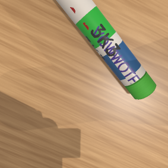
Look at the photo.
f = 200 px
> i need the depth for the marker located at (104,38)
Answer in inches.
About 4.8 inches.
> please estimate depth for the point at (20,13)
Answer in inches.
About 5.1 inches.
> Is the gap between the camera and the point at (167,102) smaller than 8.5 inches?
Yes.
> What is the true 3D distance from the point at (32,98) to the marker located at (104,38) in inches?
About 2.5 inches.
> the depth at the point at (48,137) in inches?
About 5.7 inches.
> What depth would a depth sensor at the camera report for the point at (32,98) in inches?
About 5.5 inches.
